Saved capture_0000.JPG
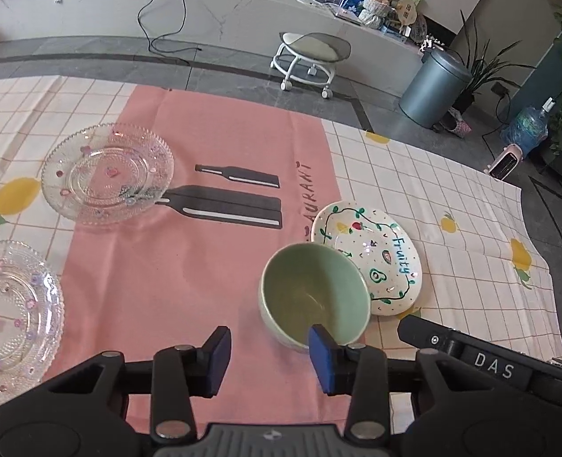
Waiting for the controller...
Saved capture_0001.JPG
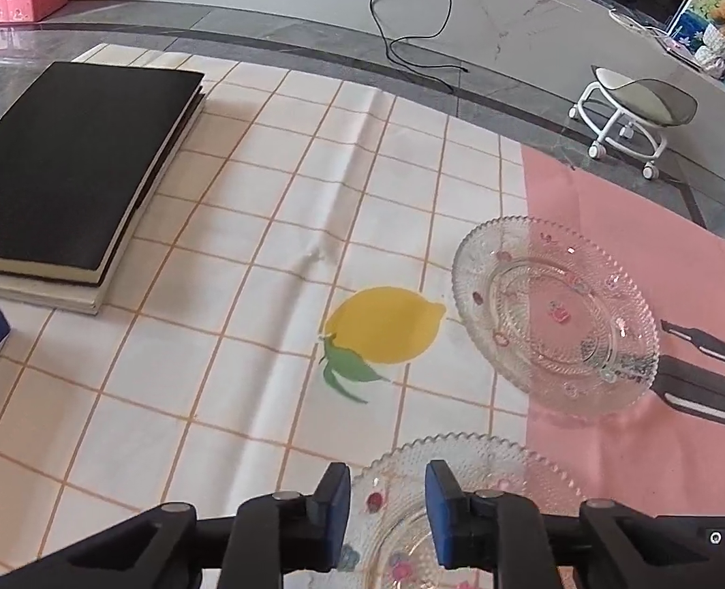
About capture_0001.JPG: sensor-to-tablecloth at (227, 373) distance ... 24.7 centimeters.
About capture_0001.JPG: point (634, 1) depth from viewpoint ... 137.2 centimeters.
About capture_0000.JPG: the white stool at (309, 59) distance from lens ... 127.2 centimeters.
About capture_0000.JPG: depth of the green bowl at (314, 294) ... 31.4 centimeters.
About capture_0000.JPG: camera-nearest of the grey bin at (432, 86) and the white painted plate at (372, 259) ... The white painted plate.
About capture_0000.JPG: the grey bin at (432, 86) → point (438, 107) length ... 12.5 centimeters.
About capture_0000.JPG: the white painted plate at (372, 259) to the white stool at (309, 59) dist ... 117.0 centimeters.
